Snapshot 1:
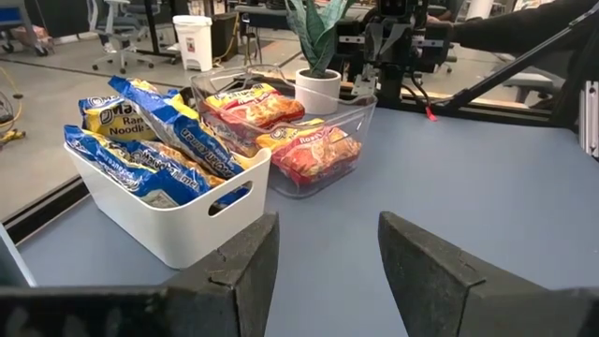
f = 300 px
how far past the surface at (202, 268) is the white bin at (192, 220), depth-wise 18.8 centimeters
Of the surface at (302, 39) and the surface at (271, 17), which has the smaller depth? the surface at (302, 39)
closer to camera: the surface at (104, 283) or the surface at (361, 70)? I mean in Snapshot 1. the surface at (104, 283)
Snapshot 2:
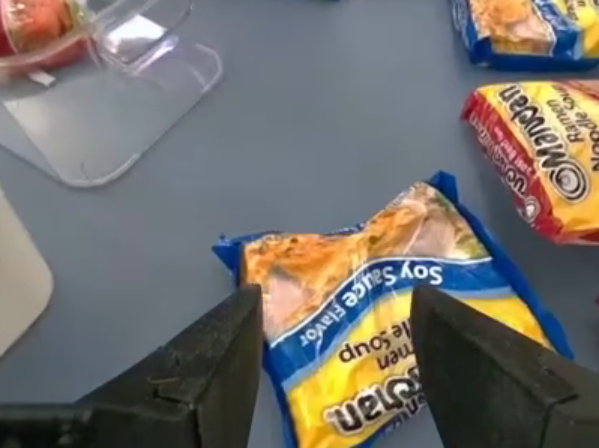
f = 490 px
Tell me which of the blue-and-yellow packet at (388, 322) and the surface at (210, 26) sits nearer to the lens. the blue-and-yellow packet at (388, 322)
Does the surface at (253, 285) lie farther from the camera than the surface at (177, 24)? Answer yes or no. no
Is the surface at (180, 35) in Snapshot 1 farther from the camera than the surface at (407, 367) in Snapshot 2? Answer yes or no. yes
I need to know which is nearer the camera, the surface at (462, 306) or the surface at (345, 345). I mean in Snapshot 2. the surface at (462, 306)
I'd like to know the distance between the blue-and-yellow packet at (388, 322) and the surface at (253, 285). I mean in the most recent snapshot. 12.2 centimeters
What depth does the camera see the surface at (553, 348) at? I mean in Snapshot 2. 22.0 centimeters
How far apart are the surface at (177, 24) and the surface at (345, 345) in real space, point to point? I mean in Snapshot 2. 28.1 centimeters
